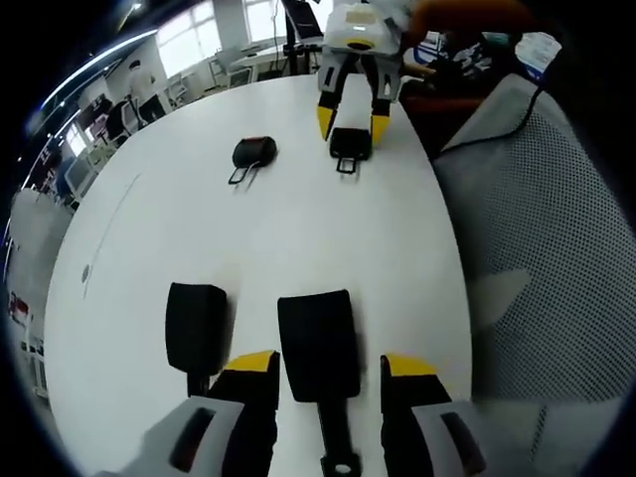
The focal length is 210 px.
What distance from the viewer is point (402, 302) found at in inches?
6.33

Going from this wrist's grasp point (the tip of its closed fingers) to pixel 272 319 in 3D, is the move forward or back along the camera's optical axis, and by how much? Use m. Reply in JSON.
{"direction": "forward", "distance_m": 0.044}

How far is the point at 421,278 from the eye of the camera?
16.9 cm

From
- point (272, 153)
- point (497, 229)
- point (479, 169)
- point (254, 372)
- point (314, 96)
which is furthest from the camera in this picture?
point (314, 96)

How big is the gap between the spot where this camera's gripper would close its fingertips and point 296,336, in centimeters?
2.6

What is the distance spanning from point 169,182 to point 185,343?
275 mm

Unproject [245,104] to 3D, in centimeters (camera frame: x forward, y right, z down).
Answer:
(38.2, -19.6, -35.0)

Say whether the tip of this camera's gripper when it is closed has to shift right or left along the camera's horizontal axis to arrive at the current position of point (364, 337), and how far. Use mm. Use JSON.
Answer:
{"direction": "right", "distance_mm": 23}

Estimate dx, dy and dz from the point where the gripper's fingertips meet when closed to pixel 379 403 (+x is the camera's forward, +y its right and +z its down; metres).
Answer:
(0.009, 0.034, 0.054)

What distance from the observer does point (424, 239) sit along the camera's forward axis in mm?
187

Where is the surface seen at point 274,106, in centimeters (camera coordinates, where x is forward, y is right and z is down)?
(35.0, -11.2, -30.2)

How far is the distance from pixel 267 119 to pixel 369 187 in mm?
252

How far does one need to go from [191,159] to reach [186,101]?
4.559 metres

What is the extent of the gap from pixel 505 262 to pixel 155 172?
543mm

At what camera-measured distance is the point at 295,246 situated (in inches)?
7.44

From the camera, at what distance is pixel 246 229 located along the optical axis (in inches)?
7.93

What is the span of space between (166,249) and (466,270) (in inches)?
13.30

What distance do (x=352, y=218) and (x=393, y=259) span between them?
5.6 cm

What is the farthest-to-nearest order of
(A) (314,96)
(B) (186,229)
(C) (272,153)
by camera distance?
(A) (314,96) > (C) (272,153) > (B) (186,229)

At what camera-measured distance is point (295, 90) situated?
397 millimetres

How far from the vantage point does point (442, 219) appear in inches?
7.76

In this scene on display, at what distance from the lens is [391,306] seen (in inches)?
6.30

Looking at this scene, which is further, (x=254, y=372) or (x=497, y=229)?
(x=497, y=229)

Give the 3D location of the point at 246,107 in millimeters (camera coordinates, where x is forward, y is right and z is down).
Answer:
(368, -185, -328)

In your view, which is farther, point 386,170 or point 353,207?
point 386,170

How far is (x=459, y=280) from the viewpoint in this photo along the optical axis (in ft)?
0.544
